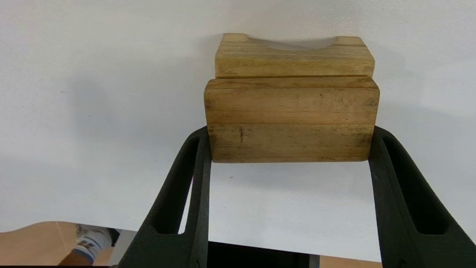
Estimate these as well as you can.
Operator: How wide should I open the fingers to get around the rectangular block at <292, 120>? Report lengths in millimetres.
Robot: Something like 35 mm.
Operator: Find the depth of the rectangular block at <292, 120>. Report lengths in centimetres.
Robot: The depth is 12.4 cm.
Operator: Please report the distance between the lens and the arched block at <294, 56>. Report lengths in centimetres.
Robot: About 12.6 cm from the camera.
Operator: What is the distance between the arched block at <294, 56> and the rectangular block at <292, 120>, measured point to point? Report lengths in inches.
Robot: About 1.0 in.
